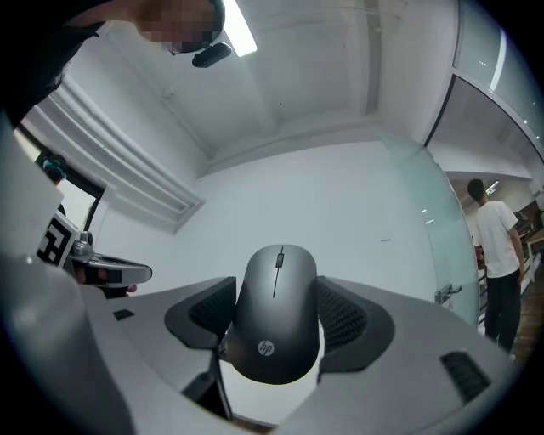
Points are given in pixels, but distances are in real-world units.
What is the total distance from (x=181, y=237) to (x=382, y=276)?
210.8cm

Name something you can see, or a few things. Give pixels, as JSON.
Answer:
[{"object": "dark grey mouse", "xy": [275, 313]}]

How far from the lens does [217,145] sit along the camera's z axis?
221.0cm

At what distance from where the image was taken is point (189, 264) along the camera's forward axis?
1.237 metres

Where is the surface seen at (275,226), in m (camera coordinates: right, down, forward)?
(0.012, 0.089, 1.101)

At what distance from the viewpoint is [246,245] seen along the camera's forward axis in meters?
1.117

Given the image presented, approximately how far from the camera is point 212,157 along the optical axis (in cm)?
222.1

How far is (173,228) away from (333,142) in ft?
8.476

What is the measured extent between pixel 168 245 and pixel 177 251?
0.180m

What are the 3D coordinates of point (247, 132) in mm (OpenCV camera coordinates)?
(-477, -1488, 2043)

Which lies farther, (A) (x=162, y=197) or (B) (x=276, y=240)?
(A) (x=162, y=197)

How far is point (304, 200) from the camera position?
3.654 ft

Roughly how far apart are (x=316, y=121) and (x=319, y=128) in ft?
0.762

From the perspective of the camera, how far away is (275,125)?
6.118 feet

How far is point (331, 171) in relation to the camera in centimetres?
114.6

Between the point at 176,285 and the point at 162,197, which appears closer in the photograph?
the point at 176,285

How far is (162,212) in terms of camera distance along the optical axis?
1400mm

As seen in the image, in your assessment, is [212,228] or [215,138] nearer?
[212,228]
